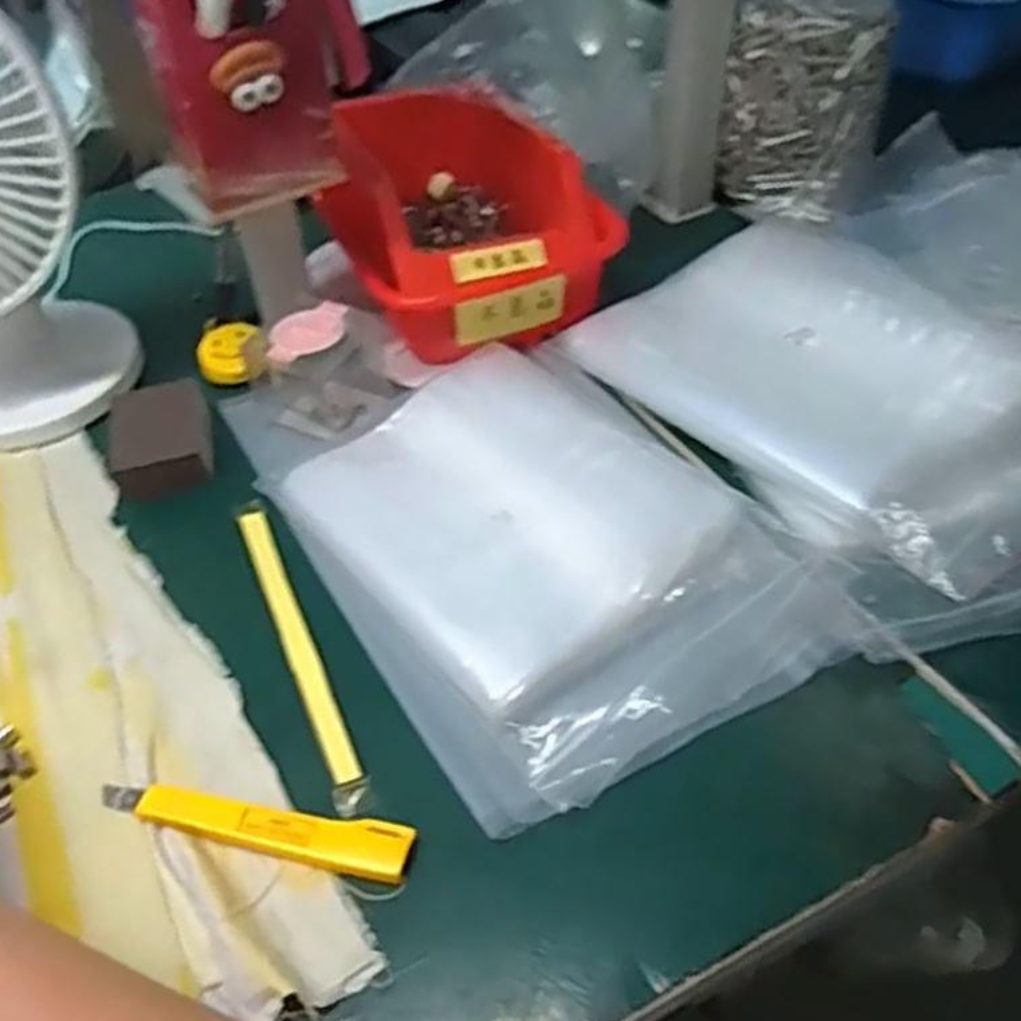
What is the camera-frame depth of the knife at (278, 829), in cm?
37.9
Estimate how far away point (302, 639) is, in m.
0.445
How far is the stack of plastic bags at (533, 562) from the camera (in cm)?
45.2
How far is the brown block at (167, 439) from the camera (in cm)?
53.1
